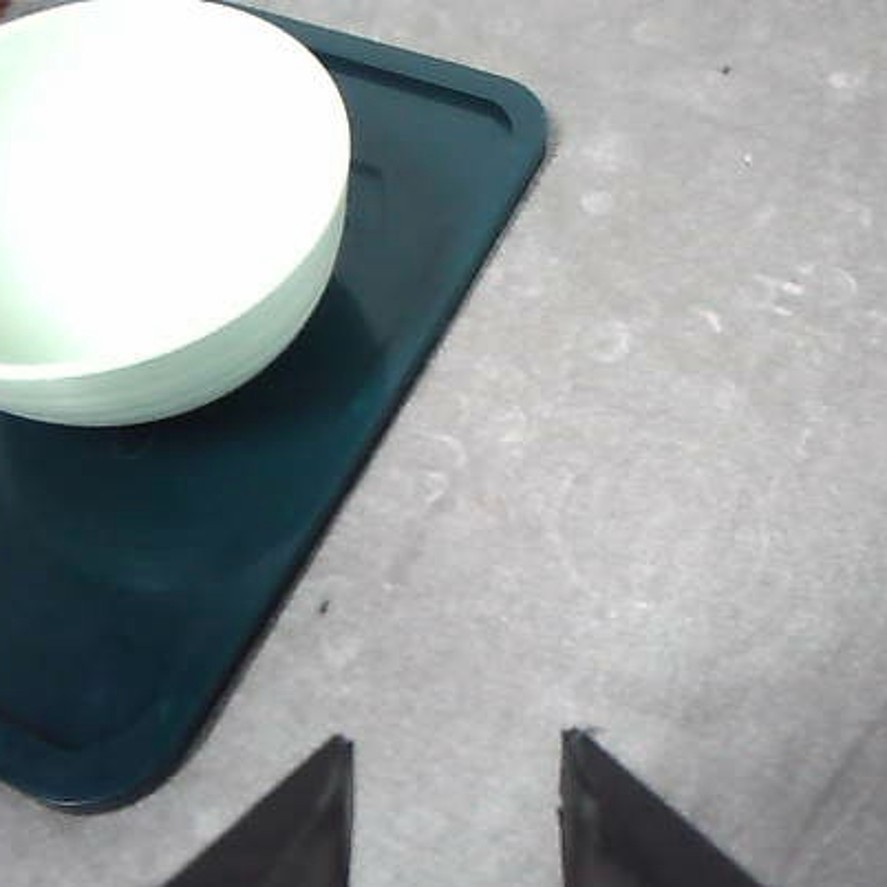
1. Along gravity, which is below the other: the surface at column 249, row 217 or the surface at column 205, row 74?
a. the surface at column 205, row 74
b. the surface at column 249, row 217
b
